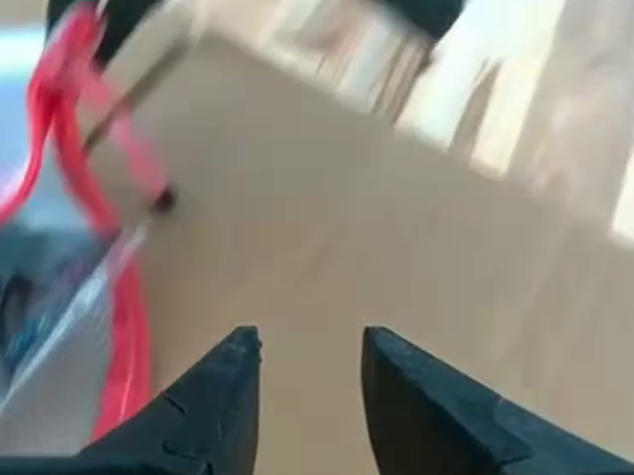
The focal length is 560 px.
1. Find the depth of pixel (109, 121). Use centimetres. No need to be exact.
25
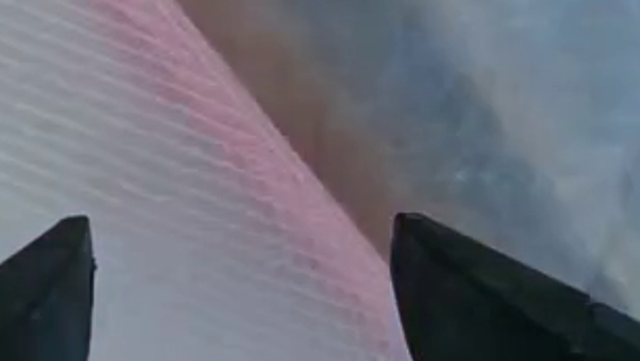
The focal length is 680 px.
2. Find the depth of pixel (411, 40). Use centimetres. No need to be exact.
16
